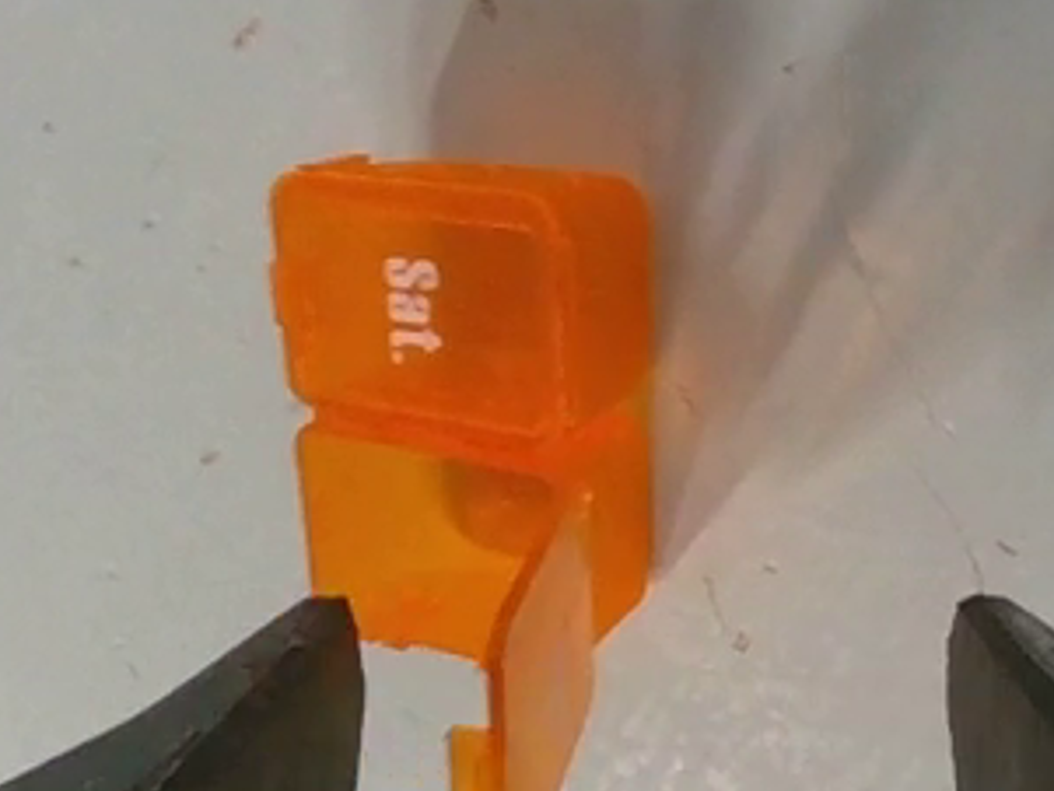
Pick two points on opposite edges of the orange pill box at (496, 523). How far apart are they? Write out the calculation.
Actual span ~ 4.2 cm
Opposite edges: (306, 523), (653, 523)
Span in the image = 653 - 306 = 347 px
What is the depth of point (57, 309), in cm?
22.9
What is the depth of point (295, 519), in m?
0.218
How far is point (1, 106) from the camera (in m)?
0.221
